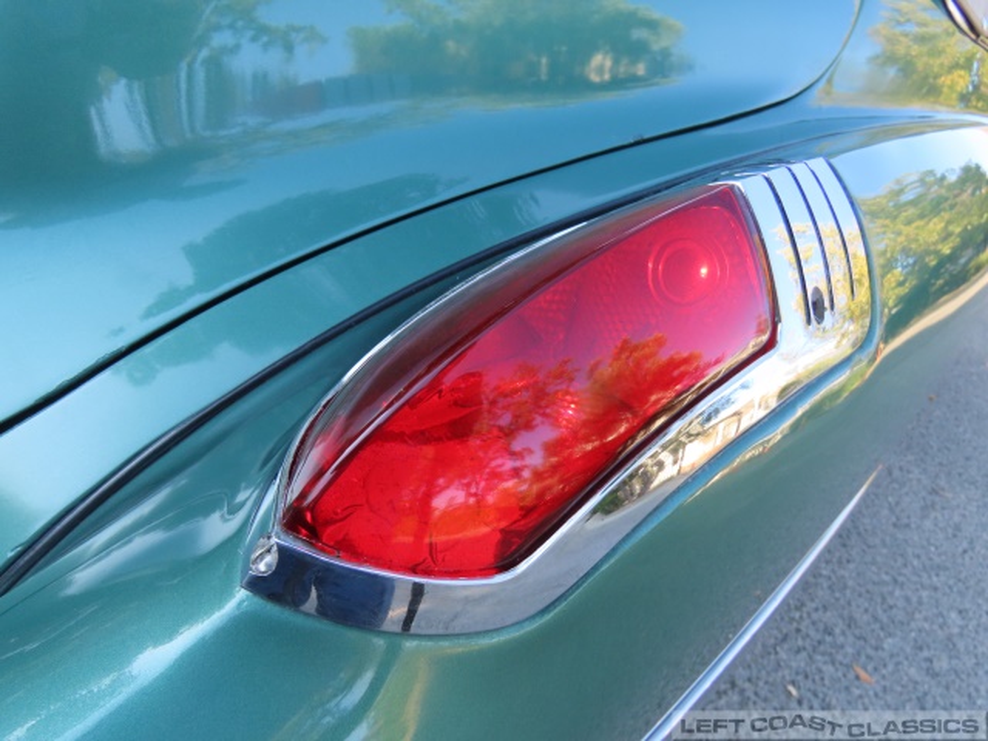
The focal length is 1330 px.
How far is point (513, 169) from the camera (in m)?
0.483
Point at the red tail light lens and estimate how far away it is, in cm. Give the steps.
Location: (528, 391)
Opposite edges: (306, 539), (751, 238)
Size in the image = √((751 - 306)² + (539 - 238)²) = 537 px
True size ≈ 17.0 cm
Depth = focal length × true size / size in the image = 1330 × 17.0 / 537 = 42.1 cm
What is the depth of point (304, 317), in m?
0.440
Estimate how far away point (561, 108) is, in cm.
50.6
